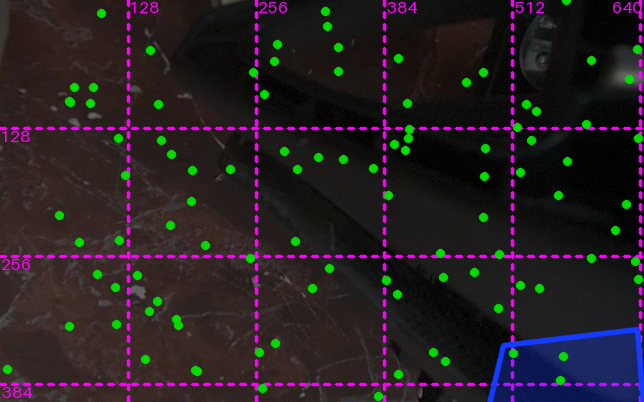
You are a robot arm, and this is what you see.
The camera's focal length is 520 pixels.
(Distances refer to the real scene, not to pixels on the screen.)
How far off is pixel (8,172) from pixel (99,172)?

2.7 cm

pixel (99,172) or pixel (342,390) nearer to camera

Pixel (99,172)

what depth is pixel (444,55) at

16.4 cm

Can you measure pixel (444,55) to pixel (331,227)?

8.7 cm

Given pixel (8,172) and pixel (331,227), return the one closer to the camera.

Pixel (331,227)

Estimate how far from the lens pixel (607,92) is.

5.2 cm

